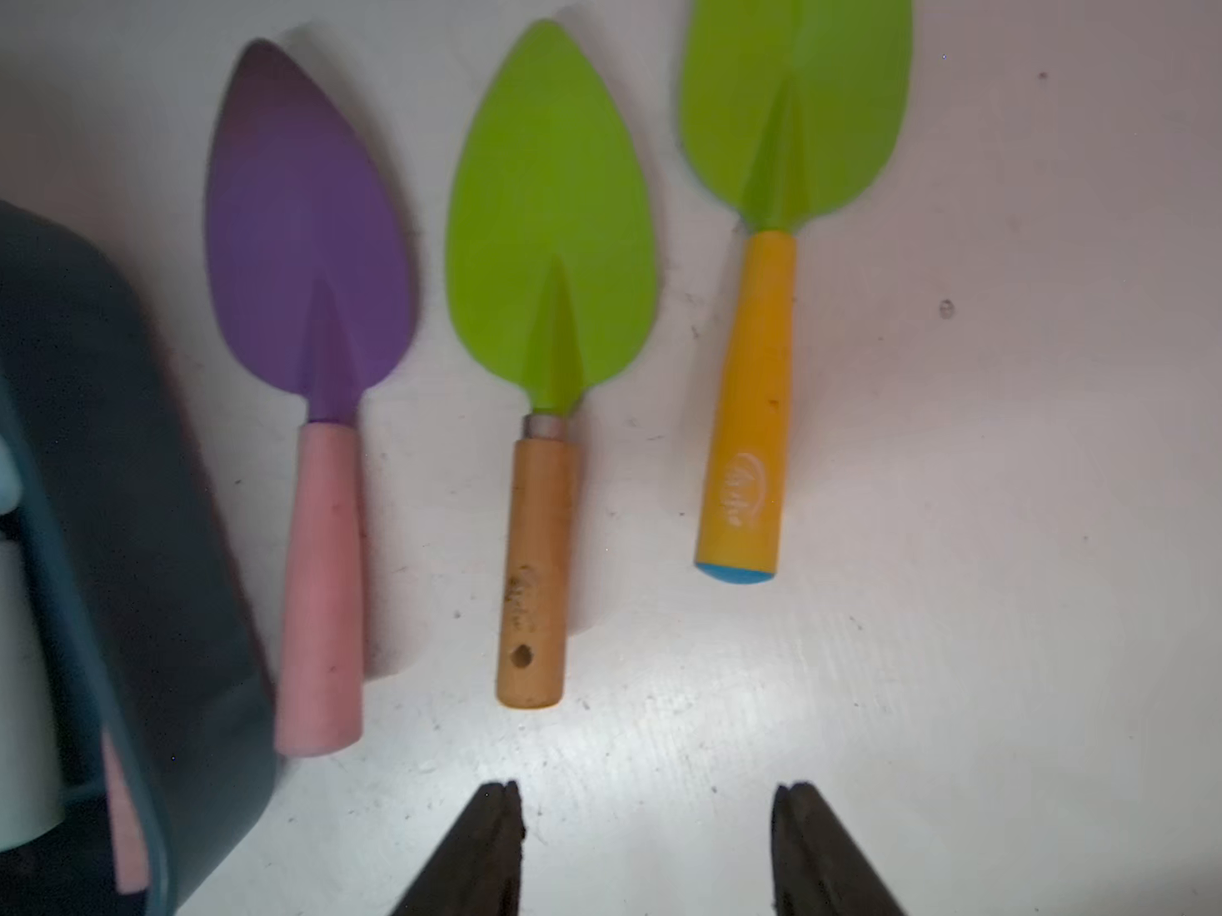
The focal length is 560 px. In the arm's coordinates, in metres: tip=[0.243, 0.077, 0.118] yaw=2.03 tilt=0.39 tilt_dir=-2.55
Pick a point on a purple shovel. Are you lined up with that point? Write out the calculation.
Purple shovel: at (308, 259)
Going straight down, the gripper lands at: (679, 617)
Error right in the image ≈ -0.133 m
Error up in the image ≈ 0.121 m
Image right, in the arm's axes = (cos(yaw), sin(yaw)) = (cos(2.03), sin(2.03)) = (-0.443, 0.896)
Image up, in the arm's axes = (-sin(yaw), cos(yaw)) = (-0.896, -0.443)
Move = error right · image right + error up · image up = -0.133 · (-0.443, 0.896) + 0.121 · (-0.896, -0.443) = (-0.049, -0.173) m
New position = tip + move = (0.243, 0.077) + (-0.049, -0.173) = (0.194, -0.096) m
Length of the move = √((-0.049)² + (-0.173)²) = 0.180 m
Lined up (within 0.02 m)? 0.180 ≥ 0.02, so no
